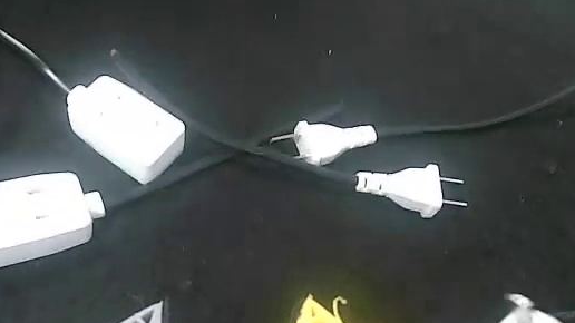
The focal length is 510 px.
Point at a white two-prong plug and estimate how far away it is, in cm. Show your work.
Position in the image: (320, 143)
Edges: (321, 165), (324, 124)
Size in the image = √((324 - 321)² + (165 - 124)²) = 41 px
Physical size ≈ 2.0 cm
Depth = focal length × physical size / size in the image = 510 × 2.0 / 41 = 24.9 cm
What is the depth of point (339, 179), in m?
0.238
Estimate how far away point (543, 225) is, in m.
0.246
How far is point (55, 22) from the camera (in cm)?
26.7
